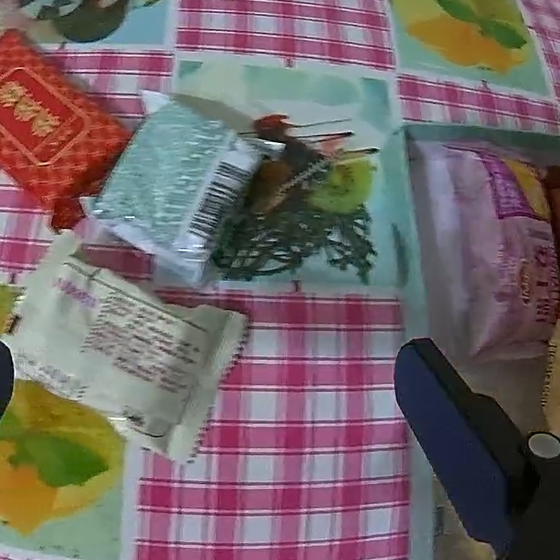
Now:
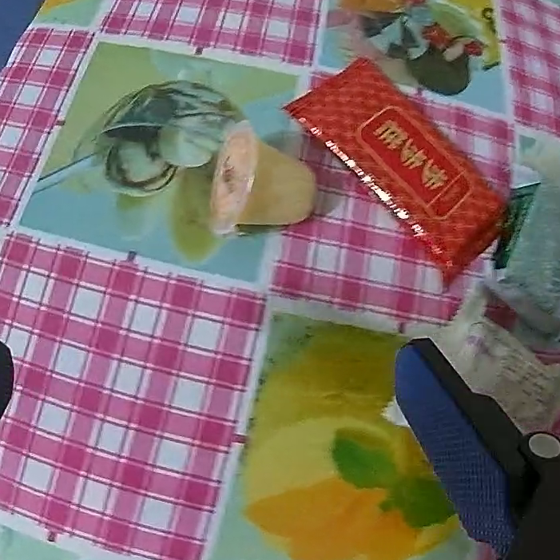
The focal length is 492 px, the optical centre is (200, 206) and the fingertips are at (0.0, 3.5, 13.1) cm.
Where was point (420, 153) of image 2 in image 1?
[36, 105]
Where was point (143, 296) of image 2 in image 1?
out of view
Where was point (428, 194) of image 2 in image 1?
[34, 142]
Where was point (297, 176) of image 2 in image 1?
out of view
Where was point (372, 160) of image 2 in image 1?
out of view
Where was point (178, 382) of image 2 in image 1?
out of view
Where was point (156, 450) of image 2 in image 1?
out of view
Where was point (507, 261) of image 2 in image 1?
[104, 195]
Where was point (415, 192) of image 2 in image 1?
[20, 144]
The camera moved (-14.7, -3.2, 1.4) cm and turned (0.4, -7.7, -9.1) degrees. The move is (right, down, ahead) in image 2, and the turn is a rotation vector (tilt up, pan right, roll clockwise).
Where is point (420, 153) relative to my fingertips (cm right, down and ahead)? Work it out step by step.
Same point in image 1: (36, 105)
Lens distortion: too large to triangulate
Depth by eye ≈ 22.1 cm
Right of the camera ≈ 10.7 cm
Down from the camera ≈ -2.6 cm
From the fingertips = (right, down, depth) - fingertips = (10.7, -2.6, 22.1) - (0.0, 3.5, 13.1) = (10.7, -6.1, 9.0) cm
Is that point where the fingertips would close? no
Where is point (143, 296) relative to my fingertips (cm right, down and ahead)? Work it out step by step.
Same point in image 1: out of view, so can't triangulate
Depth by eye ≈ 20.8 cm
Right of the camera = (x - centre x) * depth / focal length = (143 - 200) * 20.8 / 492 = -2.4 cm
Down from the camera = (y - centre y) * depth / focal length = (296 - 206) * 20.8 / 492 = 3.8 cm
From the fingertips = (right, down, depth) - fingertips = (-2.4, 3.8, 20.8) - (0.0, 3.5, 13.1) = (-2.4, 0.3, 7.7) cm
Is that point where the fingertips would close? no
